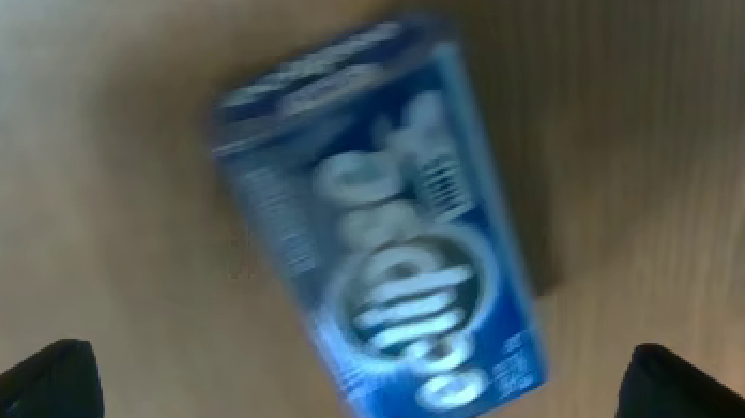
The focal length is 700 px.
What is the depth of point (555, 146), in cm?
14.0
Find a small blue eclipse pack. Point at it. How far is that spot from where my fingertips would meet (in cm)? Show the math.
Where the fingertips would meet: pixel (346, 379), depth ~ 9.5 cm
Small blue eclipse pack: pixel (352, 140), depth ~ 10.1 cm
Forward = object depth - fingertip depth = 10.1 - 9.5 = 0.6 cm
Right of the fingertips ~ 0.1 cm
Down from the fingertips ~ -3.3 cm
Distance = sqrt(forward**2 + right**2 + down**2) = sqrt(0.6**2 + 0.1**2 + (-3.3)**2) = 3.4 cm
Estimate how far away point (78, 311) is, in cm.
12.9
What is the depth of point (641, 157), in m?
0.146
